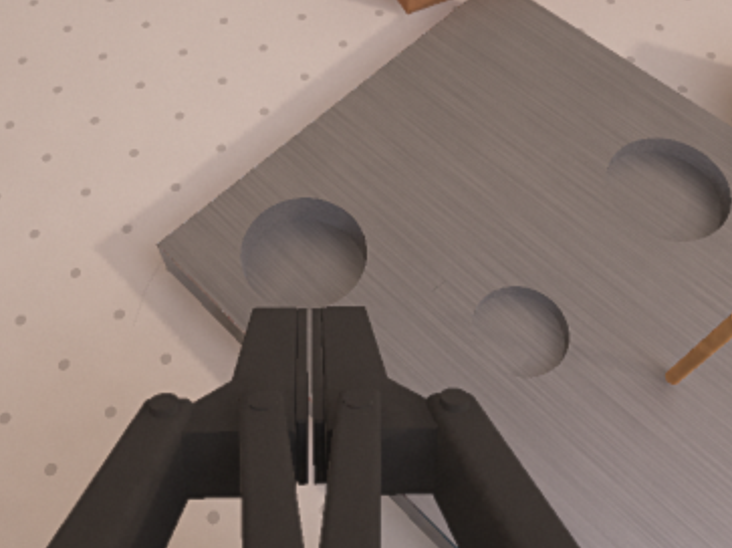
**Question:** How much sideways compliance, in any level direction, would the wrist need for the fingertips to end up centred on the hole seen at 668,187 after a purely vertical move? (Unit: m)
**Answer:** 0.13

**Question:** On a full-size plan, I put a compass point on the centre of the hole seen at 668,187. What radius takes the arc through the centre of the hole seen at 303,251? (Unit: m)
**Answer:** 0.12

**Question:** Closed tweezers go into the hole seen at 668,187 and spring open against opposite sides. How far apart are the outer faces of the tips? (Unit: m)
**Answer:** 0.04

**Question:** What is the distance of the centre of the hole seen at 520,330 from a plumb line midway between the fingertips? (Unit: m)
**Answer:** 0.06

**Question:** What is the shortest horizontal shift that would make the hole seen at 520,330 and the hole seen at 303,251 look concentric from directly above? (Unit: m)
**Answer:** 0.07

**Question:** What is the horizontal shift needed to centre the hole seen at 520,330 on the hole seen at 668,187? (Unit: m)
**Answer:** 0.07

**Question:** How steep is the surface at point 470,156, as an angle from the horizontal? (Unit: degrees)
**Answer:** 0

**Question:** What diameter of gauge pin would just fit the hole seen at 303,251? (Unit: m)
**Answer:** 0.04

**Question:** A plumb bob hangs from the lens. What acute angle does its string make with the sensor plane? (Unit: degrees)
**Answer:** 64

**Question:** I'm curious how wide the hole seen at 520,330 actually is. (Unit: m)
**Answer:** 0.03

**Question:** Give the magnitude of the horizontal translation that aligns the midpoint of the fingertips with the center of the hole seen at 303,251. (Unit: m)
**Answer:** 0.05

